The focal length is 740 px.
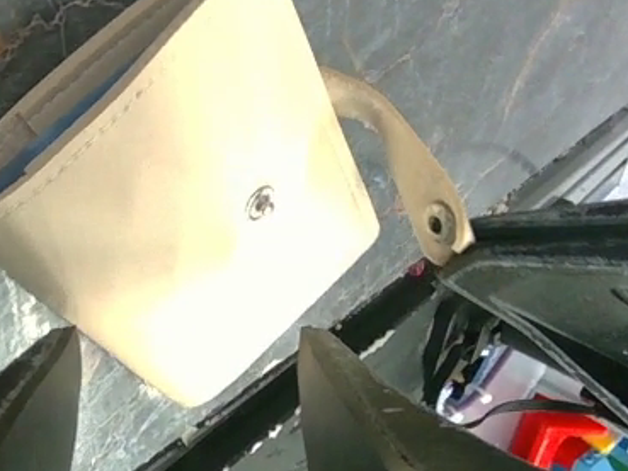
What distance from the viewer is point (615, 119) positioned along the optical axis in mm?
641

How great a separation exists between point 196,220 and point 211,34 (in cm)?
3.9

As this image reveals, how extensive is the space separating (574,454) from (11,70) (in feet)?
2.676

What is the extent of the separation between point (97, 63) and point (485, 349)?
1.314 feet

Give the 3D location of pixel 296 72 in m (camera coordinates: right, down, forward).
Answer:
(-0.004, -0.033, 0.150)

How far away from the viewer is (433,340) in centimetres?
41.7

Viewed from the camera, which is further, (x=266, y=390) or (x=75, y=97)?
(x=266, y=390)

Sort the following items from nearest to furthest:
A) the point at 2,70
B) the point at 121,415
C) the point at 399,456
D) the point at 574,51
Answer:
the point at 399,456, the point at 2,70, the point at 121,415, the point at 574,51

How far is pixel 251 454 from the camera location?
28.2 centimetres

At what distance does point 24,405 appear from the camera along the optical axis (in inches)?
3.72

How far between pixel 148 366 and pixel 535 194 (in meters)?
0.377

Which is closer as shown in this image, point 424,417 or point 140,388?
point 424,417

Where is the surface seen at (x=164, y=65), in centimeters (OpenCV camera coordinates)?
(-2.6, -2.9, 12.5)

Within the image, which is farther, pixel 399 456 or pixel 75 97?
pixel 75 97

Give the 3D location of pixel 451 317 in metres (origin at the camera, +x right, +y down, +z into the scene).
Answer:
(0.072, 0.044, 0.412)

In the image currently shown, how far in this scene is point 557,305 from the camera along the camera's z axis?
178 mm

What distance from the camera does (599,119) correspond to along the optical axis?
1.835 ft

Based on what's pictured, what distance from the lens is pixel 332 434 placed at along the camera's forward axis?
108mm

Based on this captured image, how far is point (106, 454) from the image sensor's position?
199 mm

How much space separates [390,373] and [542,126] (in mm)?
165

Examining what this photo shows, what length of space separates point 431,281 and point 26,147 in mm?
299

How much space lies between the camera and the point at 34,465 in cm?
9.6

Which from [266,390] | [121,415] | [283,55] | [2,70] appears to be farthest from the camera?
[266,390]
